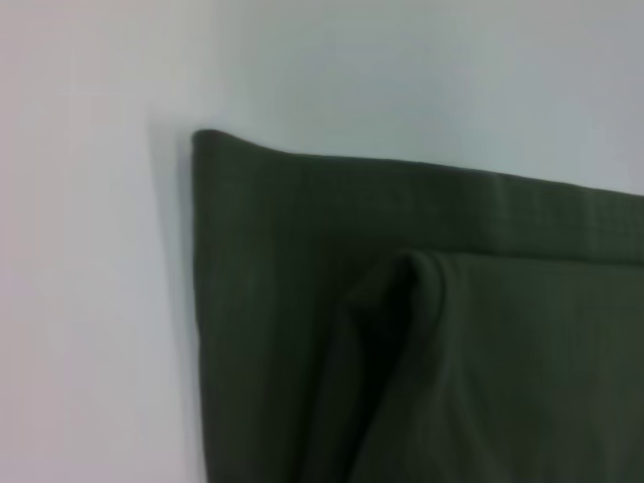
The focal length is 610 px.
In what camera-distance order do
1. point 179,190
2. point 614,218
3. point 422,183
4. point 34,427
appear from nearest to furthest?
point 34,427, point 179,190, point 422,183, point 614,218

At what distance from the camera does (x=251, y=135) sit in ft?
0.710

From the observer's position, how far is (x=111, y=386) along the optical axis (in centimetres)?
17.2

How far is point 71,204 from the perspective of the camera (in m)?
0.178

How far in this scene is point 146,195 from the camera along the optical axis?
191 millimetres

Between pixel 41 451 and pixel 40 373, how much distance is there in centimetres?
2.0

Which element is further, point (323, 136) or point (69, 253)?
point (323, 136)

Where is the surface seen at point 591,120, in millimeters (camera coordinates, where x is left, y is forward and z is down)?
(-148, 331, -67)

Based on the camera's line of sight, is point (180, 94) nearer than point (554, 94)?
Yes

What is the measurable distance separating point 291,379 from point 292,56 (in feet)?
0.396

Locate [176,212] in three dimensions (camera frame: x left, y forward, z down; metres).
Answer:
(0.044, 0.195, -0.010)

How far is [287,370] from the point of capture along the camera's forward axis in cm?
20.1

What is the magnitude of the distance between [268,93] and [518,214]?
0.416 feet

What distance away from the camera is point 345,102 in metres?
0.244

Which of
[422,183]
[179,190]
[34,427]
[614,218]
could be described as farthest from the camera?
[614,218]

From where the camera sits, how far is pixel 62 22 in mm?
189

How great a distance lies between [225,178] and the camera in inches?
7.98

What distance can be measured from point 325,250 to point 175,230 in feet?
0.180

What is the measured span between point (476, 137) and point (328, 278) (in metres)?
0.111

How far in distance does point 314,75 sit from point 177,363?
0.122 metres

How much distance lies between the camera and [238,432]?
0.188 metres

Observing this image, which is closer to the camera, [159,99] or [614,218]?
[159,99]

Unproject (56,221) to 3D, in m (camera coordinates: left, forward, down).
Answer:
(0.073, 0.175, -0.007)
